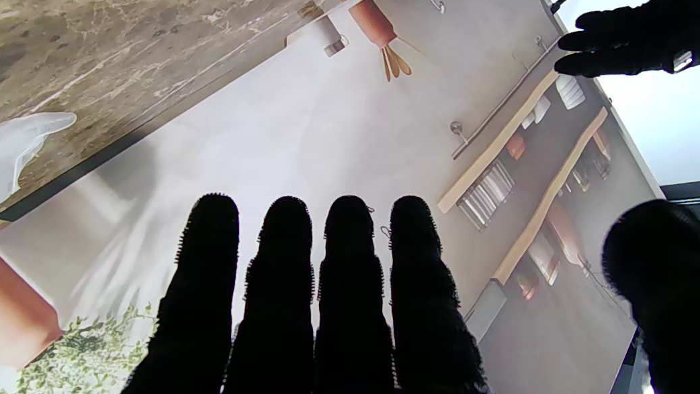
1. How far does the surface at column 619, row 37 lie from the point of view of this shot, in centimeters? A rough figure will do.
approximately 33 cm
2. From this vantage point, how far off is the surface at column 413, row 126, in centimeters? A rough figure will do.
approximately 75 cm
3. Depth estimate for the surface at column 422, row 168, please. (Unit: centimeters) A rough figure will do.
approximately 75 cm
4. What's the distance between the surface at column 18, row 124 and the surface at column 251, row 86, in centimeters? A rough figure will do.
approximately 39 cm
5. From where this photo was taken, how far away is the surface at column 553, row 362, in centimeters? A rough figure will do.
approximately 81 cm
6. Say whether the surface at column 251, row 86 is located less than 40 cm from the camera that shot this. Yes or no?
no
